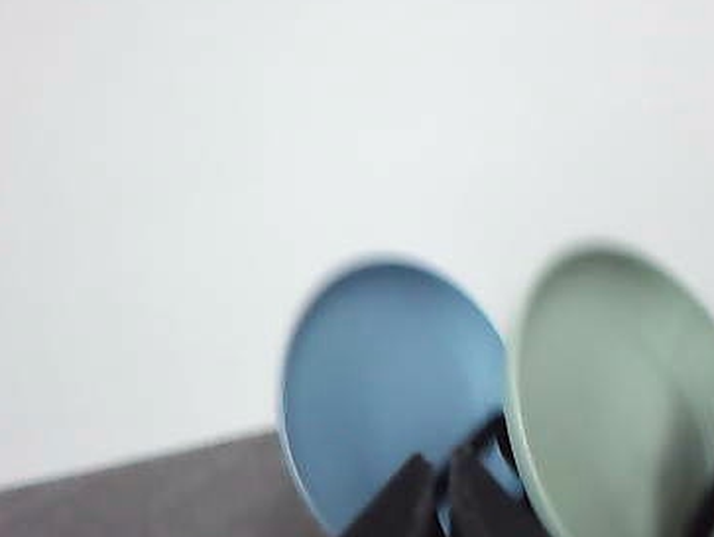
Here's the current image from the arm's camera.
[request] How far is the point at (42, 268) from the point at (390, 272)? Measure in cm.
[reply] Just about 46.7 centimetres.
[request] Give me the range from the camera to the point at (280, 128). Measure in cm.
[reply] About 80.0 centimetres.
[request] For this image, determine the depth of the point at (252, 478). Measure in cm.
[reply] Its depth is about 81.0 centimetres.
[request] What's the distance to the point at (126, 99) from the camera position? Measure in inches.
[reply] Its depth is about 32.7 inches.
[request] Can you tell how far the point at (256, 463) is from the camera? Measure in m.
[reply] Looks like 0.838 metres.
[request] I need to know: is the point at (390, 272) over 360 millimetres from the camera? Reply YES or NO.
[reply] YES
